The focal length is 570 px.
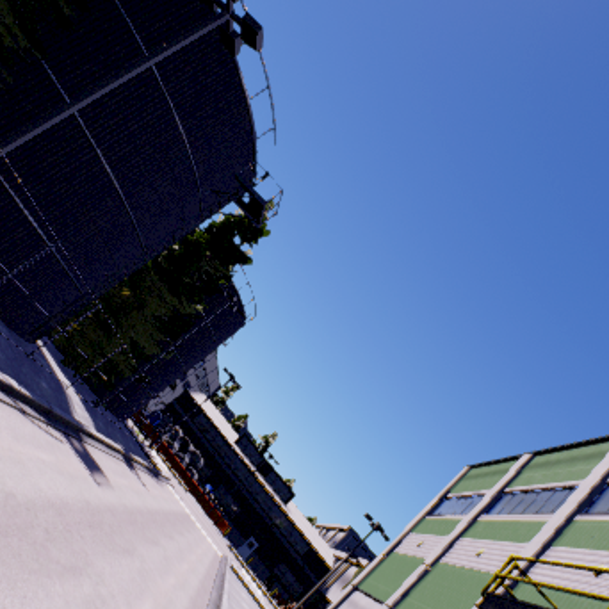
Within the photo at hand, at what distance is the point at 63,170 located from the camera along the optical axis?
18.1 m

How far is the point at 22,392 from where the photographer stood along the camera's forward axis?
1328 cm

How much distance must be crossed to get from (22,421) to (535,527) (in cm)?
1830

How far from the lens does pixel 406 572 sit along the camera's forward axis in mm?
28974

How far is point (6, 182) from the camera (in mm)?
17136

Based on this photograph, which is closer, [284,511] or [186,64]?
[186,64]

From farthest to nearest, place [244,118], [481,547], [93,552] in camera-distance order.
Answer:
[481,547]
[244,118]
[93,552]

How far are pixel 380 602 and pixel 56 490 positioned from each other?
69.0ft

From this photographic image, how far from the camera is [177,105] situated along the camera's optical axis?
1973 cm

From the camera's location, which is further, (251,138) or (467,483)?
(467,483)

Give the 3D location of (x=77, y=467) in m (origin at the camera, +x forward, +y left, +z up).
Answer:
(14.77, 6.06, -4.26)

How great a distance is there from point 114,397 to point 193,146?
23.3 m

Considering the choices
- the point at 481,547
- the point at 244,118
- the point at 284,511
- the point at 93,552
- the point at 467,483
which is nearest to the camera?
the point at 93,552

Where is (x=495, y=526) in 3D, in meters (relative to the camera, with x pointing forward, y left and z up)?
(25.15, -7.83, -9.17)

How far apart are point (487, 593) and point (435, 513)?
24108 millimetres

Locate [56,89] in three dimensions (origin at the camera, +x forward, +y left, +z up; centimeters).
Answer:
(1710, 792, 684)

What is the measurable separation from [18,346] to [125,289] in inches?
544

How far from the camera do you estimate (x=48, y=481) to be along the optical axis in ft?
36.1

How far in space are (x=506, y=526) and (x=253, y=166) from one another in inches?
720

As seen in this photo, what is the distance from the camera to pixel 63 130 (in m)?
17.6

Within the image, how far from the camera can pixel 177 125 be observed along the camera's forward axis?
66.0 feet

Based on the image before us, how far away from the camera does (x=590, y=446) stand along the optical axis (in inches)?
975
